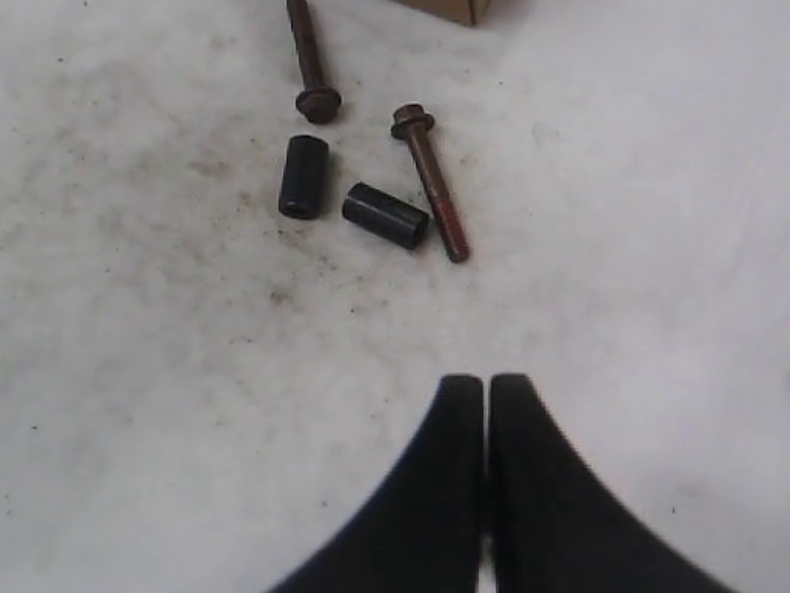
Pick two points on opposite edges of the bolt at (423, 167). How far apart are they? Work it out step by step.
Physical size ≈ 7.0 cm
Endpoints: (406, 105), (447, 253)
Size in the image = √((447 - 406)² + (253 - 105)²) = 154 px
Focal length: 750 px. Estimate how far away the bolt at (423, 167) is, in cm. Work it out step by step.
Distance from the camera = focal length × physical size / size in the image = 750 × 7.0 / 154 = 34.1 cm
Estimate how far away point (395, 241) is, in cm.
32.2
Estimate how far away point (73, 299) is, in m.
0.325
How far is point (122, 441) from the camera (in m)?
0.302
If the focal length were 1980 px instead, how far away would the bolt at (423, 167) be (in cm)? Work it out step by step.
Distance from the camera = focal length × physical size / size in the image = 1980 × 7.0 / 154 = 90.0 cm
